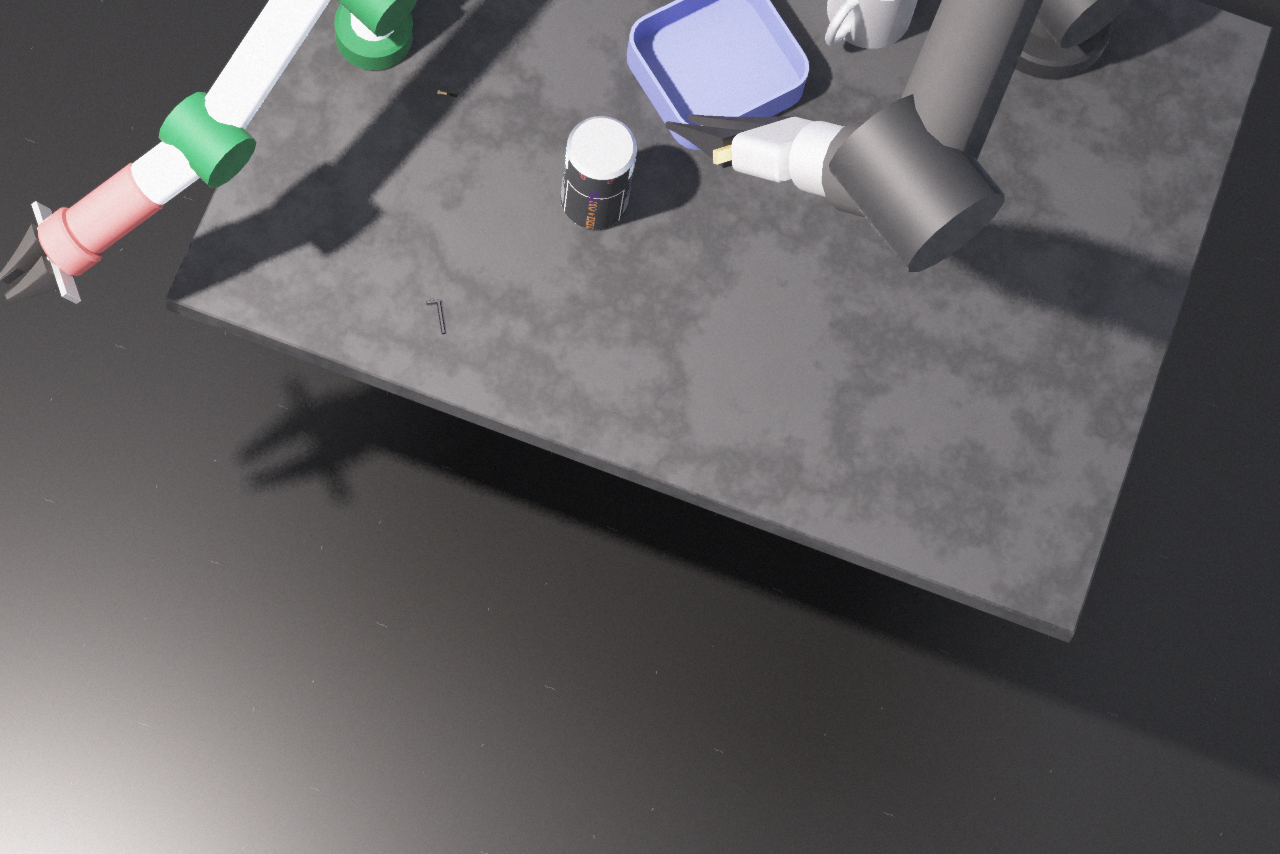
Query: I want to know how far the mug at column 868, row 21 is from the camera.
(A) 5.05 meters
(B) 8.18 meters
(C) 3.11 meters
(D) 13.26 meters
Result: C
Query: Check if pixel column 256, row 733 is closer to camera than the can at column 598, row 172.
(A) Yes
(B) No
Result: B
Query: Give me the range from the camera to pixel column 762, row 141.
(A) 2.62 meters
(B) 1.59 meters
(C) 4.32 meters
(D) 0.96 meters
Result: A
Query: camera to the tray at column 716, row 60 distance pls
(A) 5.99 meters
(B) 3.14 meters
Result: B
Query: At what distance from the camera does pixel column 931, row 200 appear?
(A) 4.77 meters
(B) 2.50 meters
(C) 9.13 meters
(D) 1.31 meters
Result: B
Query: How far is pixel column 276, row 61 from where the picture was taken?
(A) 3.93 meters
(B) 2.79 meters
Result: B
